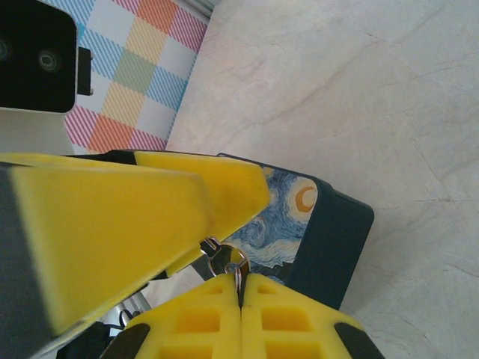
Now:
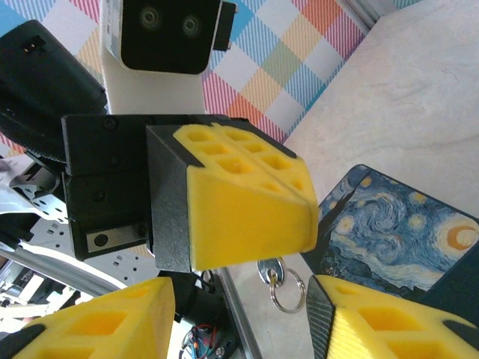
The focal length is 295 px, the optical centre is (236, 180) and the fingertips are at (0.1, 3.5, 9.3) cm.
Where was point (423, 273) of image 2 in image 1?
[287, 246]
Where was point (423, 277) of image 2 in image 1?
[287, 250]
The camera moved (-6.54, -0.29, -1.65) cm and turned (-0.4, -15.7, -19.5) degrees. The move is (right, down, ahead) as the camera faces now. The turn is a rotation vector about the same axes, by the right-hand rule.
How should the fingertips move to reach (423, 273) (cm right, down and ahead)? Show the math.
In image 1: (287, 246)
Lens distortion: small
With the camera's turn undone = (287, 246) rotated by (0.4, 15.7, 19.5) degrees = (347, 278)
Parallax in x = 347 − 423 = -76 px
Pixels from centre = 347 − 236 = 111 px
Depth = (focal length × move right − pixels from centre × move ahead) / parallax = (295 × (-6.54) − 111 × (-1.65)) / (-76) = (-1929.3 − (-183.15)) / (-76) = -1746.15 / (-76) = 23.0 cm
Right of the camera ≈ 14.8 cm
Down from the camera ≈ 7.3 cm
Offset = (right, down, depth) − fingertips = (14.8, 7.3, 23.0) − (0.1, 3.5, 9.3) = (14.7, 3.8, 13.7) cm
Between the fingers? no
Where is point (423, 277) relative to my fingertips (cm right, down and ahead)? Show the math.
In image 1: (287, 250)
Lens distortion: small
With the camera's turn undone = (287, 250) rotated by (0.4, 15.7, 19.5) degrees = (346, 282)
Parallax in x = 346 − 423 = -77 px
Pixels from centre = 346 − 236 = 110 px
Depth = (focal length × move right − pixels from centre × move ahead) / parallax = (295 × (-6.54) − 110 × (-1.65)) / (-77) = (-1929.3 − (-181.5)) / (-77) = -1747.8 / (-77) = 22.7 cm
Right of the camera ≈ 14.6 cm
Down from the camera ≈ 7.5 cm
Offset = (right, down, depth) − fingertips = (14.6, 7.5, 22.7) − (0.1, 3.5, 9.3) = (14.5, 4.0, 13.4) cm
Between the fingers? no
